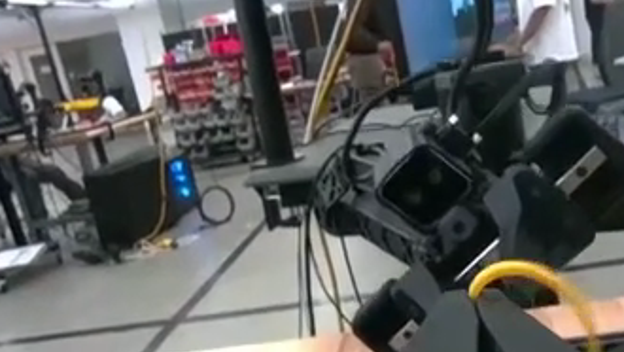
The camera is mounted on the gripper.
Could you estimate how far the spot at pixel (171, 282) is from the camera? approx. 3.65 metres
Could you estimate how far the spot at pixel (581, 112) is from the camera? approx. 0.31 metres
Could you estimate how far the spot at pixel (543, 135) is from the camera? approx. 0.32 metres
